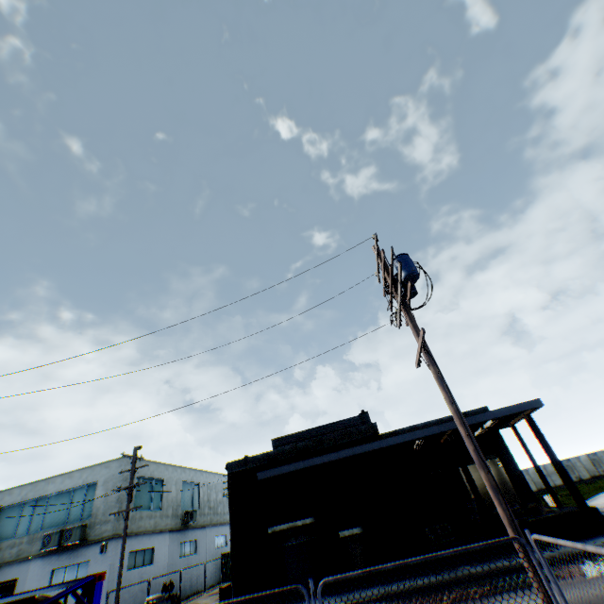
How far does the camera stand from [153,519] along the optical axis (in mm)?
24578

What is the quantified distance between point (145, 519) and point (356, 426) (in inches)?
720

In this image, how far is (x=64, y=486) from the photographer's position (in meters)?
23.7

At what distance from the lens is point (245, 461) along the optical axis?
1930 centimetres

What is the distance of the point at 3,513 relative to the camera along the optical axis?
23.9 meters

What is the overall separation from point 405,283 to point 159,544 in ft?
97.0

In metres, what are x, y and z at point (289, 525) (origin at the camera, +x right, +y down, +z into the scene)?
(-0.71, 12.51, 16.92)

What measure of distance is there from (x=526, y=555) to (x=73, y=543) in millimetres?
28451

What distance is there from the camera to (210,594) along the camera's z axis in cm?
2497

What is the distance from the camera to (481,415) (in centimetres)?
1636

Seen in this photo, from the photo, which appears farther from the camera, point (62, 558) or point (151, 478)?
point (151, 478)

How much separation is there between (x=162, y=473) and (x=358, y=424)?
1863 cm

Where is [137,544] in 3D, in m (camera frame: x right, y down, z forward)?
(-12.32, 18.11, 22.59)

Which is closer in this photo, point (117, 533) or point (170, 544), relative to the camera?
point (117, 533)

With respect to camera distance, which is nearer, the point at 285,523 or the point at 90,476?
the point at 285,523

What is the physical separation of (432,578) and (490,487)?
11.8 m

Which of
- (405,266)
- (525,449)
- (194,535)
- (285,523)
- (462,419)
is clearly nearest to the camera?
(462,419)

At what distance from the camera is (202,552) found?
2950cm

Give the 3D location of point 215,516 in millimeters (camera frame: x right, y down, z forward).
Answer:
(-9490, 23594, 33188)

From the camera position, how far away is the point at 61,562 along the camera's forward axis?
2089 cm

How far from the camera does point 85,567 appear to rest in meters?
20.5

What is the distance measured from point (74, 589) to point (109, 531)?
21.4 metres

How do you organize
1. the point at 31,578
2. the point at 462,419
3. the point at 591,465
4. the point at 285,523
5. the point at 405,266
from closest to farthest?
the point at 462,419, the point at 405,266, the point at 285,523, the point at 31,578, the point at 591,465
